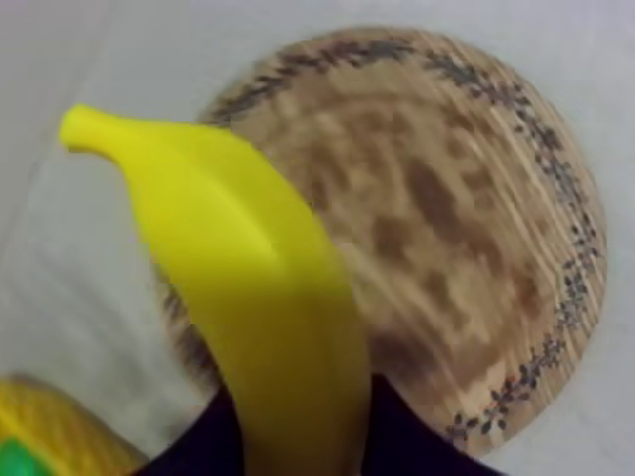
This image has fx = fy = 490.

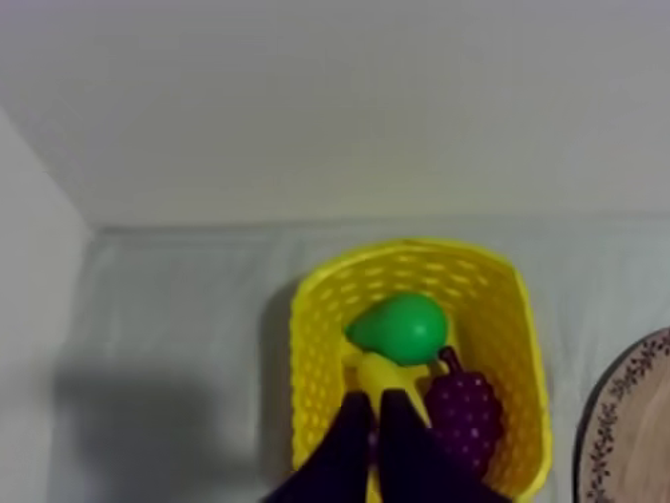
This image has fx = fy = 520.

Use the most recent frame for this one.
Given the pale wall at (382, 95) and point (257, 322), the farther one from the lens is point (257, 322).
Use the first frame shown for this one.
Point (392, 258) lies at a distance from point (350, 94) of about 10.6cm.
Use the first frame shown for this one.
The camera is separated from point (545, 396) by 27.7cm.
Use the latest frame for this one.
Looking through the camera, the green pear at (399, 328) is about 42.5cm away.
